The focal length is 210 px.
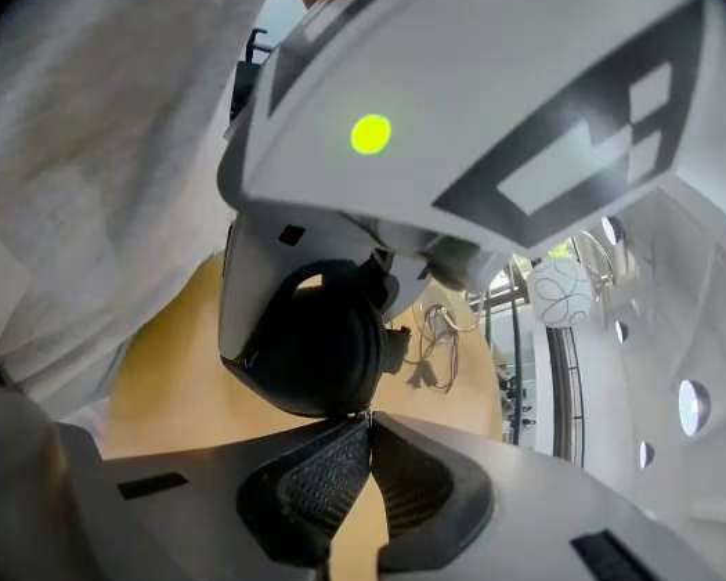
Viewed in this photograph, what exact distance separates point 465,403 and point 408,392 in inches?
9.22

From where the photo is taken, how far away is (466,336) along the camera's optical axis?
23.49 inches

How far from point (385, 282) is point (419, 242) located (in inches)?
1.64

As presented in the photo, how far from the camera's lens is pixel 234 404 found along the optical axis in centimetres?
21.8

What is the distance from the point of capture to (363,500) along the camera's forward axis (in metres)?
0.245

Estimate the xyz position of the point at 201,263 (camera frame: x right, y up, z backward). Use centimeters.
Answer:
(-22.1, 4.1, -24.9)

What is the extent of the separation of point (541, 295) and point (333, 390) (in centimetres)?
38.0

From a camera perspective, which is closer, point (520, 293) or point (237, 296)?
point (237, 296)

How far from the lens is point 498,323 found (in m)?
4.484

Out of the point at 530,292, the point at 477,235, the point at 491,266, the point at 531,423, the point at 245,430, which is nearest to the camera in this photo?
the point at 477,235

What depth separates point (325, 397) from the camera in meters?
0.101

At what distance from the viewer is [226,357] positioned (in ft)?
0.369

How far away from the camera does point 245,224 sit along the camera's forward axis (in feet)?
0.227

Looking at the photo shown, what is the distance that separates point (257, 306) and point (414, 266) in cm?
8.6

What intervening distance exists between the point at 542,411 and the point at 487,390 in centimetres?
533.7

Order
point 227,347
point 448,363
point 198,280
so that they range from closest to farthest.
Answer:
point 227,347
point 198,280
point 448,363

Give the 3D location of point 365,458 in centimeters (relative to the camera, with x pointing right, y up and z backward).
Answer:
(0.1, -7.1, -7.3)

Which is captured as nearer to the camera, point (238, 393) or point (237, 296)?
point (237, 296)

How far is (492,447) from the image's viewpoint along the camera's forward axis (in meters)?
0.045

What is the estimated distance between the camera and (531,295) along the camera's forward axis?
314 millimetres

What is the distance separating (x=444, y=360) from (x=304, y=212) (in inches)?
20.25

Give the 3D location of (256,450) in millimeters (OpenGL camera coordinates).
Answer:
(-30, -44, -45)

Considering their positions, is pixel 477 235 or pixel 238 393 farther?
pixel 238 393
